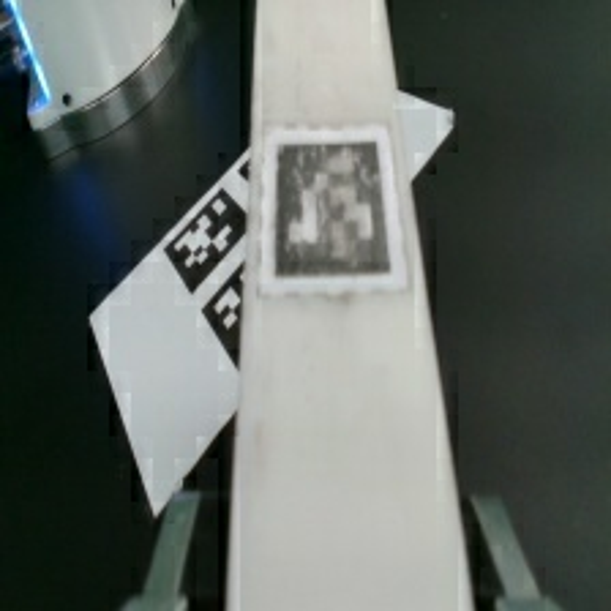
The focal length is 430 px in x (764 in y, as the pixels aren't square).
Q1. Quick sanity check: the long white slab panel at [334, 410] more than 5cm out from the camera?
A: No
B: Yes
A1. B

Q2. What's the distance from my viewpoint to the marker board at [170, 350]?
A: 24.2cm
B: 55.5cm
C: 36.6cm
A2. A

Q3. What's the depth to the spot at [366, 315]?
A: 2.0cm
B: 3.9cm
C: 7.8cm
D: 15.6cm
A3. C

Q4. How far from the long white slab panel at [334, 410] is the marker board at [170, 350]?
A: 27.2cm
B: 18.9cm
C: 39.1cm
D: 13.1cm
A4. B

